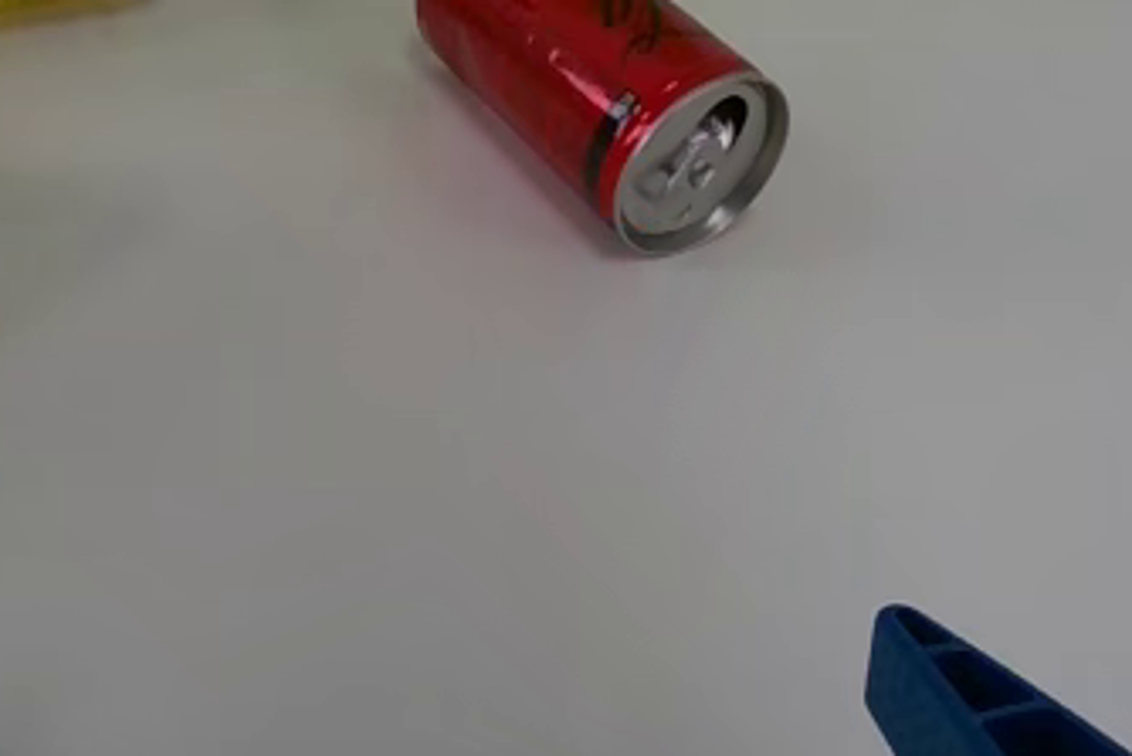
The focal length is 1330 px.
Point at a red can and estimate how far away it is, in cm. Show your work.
Location: (598, 72)
Endpoints: (524, 143), (665, 1)
Size in pixels = sqrt((665 - 524)**2 + (143 - 1)**2) = 200 px
Physical size ~ 5.0 cm
Distance from the camera = focal length * physical size / size in pixels = 1330 * 5.0 / 200 = 33.2 cm
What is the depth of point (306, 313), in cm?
31.0
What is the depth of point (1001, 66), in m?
0.444
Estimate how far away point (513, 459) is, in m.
0.283
